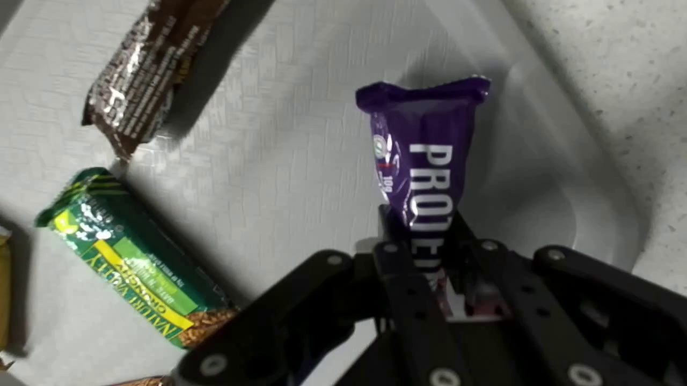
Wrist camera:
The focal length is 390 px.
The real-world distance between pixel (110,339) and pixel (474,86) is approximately 0.27 metres.
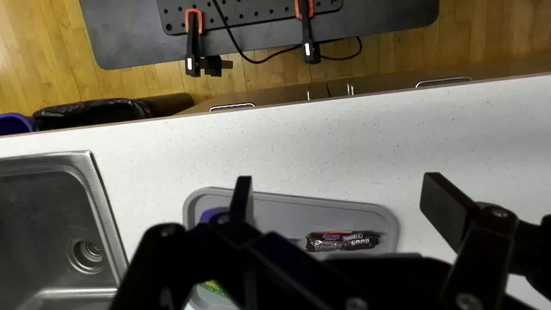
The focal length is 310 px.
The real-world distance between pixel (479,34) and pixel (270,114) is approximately 1.14 metres.
